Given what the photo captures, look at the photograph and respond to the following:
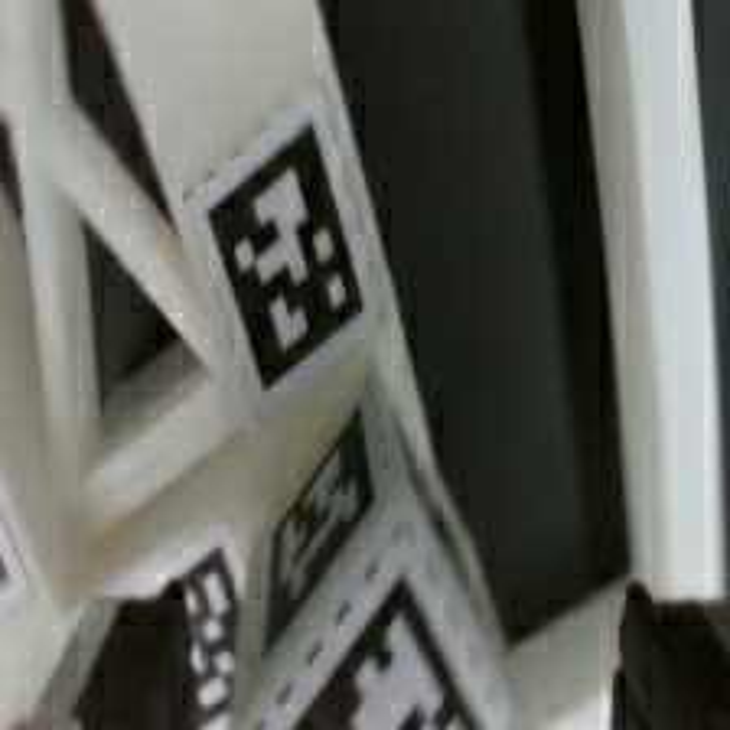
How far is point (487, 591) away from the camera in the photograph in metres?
0.223

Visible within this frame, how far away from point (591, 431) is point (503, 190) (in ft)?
0.231

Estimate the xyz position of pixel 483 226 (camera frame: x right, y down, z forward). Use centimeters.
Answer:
(4.3, -2.8, 19.3)

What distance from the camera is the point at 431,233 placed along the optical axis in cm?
19.1

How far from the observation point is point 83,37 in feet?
0.555

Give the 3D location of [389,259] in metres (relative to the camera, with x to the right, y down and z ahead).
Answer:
(0.007, -0.021, 0.191)

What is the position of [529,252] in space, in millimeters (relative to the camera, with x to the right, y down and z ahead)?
(61, -23, 196)

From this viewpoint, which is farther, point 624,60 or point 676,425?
point 676,425

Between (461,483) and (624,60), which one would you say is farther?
(461,483)

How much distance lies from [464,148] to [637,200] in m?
0.058

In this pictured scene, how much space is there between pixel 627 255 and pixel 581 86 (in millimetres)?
38

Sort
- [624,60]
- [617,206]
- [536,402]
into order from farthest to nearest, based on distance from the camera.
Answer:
[536,402] → [617,206] → [624,60]

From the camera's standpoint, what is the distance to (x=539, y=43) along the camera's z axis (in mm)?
183

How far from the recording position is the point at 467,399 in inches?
8.08

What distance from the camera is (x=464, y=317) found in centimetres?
19.9

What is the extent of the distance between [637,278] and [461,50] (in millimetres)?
75

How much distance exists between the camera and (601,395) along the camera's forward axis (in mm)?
211

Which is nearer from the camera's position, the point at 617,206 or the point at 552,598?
the point at 617,206

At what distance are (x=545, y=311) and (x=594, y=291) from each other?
2.0 cm

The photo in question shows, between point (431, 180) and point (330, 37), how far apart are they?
45 mm

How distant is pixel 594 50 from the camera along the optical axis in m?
0.178

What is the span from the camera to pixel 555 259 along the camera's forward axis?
0.649 feet

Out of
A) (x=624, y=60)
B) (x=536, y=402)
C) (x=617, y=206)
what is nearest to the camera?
(x=624, y=60)
